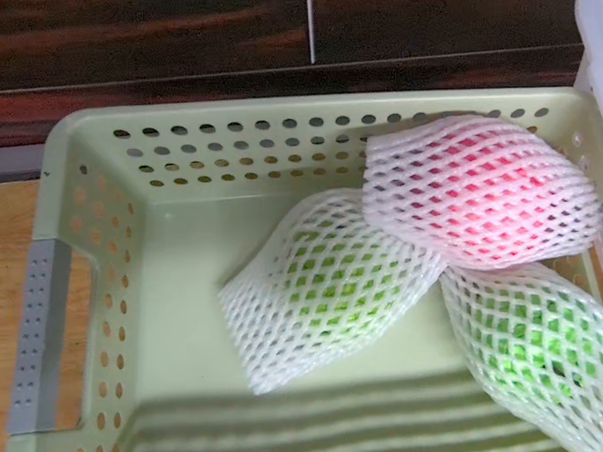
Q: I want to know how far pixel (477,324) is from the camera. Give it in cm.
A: 20.8 cm
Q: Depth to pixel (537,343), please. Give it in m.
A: 0.186 m
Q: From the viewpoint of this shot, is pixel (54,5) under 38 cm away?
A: yes
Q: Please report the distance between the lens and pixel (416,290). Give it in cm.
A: 21.8 cm
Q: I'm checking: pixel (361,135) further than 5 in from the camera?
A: yes
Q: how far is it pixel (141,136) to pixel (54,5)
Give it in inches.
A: 2.8 in
